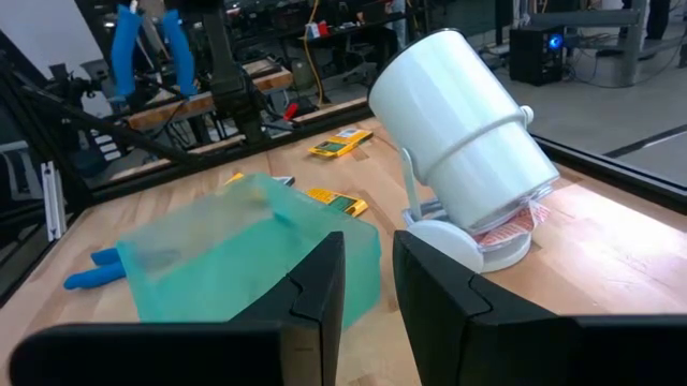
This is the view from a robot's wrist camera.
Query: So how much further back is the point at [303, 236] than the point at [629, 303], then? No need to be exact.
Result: 17 centimeters
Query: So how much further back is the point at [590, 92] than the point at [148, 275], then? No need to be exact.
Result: 246 centimeters
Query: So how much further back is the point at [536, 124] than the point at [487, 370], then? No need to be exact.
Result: 254 centimeters
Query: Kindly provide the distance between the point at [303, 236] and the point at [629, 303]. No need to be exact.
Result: 31 centimeters
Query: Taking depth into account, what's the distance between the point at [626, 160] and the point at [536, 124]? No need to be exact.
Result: 77 centimeters
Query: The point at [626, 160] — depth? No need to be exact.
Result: 190 centimeters
